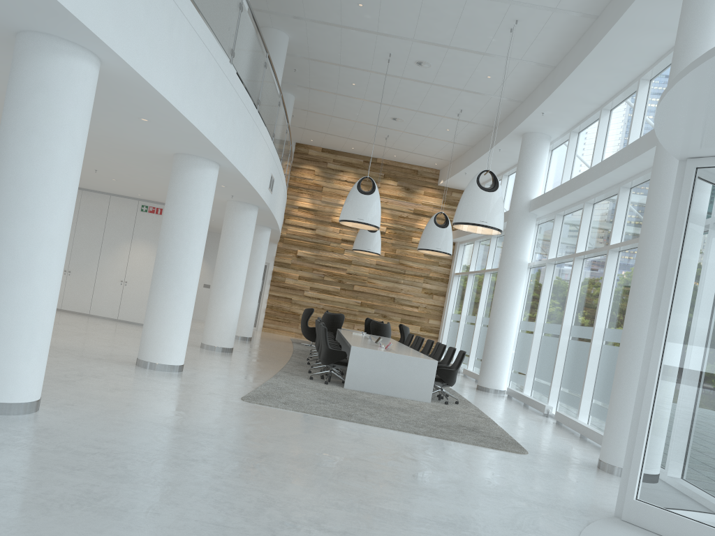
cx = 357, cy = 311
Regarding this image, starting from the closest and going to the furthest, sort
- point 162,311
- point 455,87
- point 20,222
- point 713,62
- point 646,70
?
point 713,62 < point 20,222 < point 162,311 < point 646,70 < point 455,87

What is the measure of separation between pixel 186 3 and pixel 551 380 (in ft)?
30.3

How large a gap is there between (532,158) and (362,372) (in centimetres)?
722

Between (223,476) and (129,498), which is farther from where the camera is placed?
(223,476)

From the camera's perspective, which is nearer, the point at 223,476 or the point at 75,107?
the point at 223,476

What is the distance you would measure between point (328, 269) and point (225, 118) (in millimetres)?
13582

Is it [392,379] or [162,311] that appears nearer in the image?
[162,311]

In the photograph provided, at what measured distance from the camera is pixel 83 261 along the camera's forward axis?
15.3 m

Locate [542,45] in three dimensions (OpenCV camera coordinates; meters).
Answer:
(3.37, -4.84, 11.30)

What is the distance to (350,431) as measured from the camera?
6.95 m

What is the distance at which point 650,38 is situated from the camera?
9283 millimetres

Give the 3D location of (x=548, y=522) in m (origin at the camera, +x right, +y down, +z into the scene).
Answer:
(1.49, 1.65, 4.82)

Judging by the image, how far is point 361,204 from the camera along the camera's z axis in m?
12.6

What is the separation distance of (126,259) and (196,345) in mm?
3852

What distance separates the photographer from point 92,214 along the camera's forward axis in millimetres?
15330

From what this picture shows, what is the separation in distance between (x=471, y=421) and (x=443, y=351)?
334 cm

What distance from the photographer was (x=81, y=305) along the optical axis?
1534 cm

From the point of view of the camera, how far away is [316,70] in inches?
571

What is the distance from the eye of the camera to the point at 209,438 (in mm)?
5506

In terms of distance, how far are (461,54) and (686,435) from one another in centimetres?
951

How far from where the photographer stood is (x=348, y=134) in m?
19.4

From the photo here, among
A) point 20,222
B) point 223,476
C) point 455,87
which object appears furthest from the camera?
point 455,87

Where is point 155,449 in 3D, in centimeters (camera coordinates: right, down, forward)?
(-158, 109, 485)
